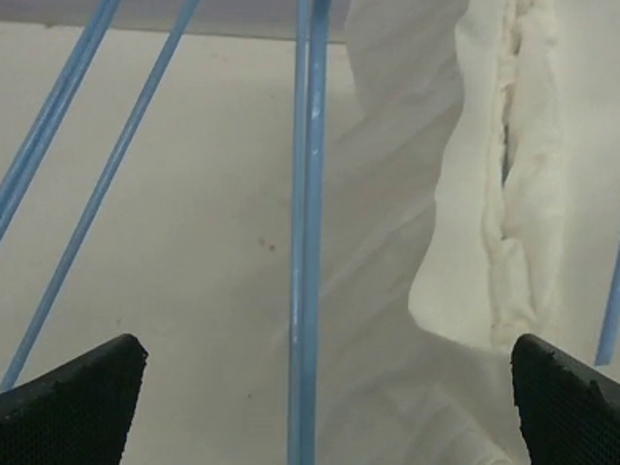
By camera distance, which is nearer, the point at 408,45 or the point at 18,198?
the point at 408,45

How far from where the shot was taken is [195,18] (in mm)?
667

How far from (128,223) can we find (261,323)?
0.484 feet

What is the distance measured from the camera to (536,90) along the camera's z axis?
236 millimetres

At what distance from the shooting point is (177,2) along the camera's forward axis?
2.157ft

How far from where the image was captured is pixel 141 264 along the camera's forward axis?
0.539 meters

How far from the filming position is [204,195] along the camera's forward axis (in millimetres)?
576

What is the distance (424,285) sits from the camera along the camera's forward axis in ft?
0.642

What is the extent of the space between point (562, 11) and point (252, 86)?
422 millimetres

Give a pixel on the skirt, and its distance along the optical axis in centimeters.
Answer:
[502,206], 22.1 centimeters

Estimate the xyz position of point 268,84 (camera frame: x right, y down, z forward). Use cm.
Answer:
(-4.1, -14.9, 63.9)

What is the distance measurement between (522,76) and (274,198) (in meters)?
0.363

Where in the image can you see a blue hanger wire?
[309,206]

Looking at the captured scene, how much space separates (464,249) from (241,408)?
0.336 m

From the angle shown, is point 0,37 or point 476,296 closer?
point 476,296

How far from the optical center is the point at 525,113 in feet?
0.769

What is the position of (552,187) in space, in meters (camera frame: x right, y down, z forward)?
(0.090, -0.017, 0.223)

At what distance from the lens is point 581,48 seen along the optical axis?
24.4 centimetres

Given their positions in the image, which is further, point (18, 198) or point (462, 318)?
point (18, 198)
